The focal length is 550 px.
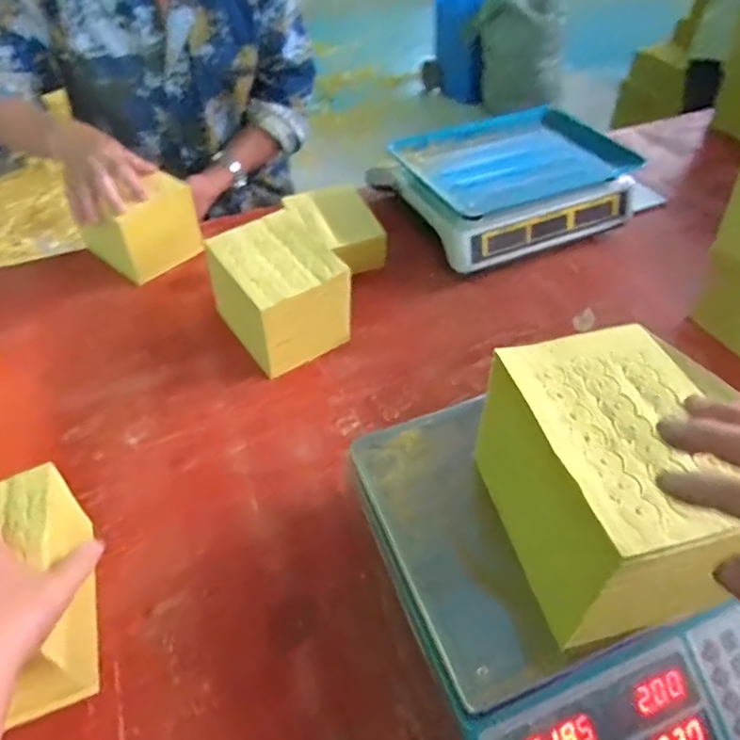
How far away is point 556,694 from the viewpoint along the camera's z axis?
0.363 m

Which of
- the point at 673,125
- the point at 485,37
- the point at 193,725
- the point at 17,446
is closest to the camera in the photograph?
the point at 193,725

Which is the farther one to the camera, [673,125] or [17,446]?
[673,125]

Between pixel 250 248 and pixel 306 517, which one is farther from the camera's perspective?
pixel 250 248

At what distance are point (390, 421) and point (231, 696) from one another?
0.998 ft

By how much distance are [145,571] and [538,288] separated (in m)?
0.598

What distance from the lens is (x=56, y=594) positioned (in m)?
0.385

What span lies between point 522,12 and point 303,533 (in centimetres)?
246.5

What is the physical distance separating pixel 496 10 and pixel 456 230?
2124 millimetres

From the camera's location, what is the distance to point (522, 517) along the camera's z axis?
15.24 inches

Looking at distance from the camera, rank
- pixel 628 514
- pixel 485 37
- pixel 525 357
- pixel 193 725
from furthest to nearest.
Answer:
pixel 485 37 > pixel 193 725 > pixel 525 357 > pixel 628 514

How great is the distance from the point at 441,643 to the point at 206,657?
0.210m

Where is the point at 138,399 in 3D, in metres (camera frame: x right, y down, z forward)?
(-0.274, 0.035, 0.654)

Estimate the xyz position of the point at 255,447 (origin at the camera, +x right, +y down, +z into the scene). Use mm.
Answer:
(-125, 85, 603)

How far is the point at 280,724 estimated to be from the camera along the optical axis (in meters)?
0.429

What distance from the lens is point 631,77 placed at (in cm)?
232.1

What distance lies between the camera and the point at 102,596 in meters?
0.496

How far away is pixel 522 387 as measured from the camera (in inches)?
14.47

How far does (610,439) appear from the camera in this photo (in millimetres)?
346

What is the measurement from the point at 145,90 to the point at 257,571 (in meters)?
0.786

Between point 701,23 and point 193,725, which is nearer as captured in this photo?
point 193,725

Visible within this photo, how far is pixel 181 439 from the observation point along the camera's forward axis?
0.610 metres

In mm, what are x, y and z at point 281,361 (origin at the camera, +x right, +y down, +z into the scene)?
(-105, -11, 655)
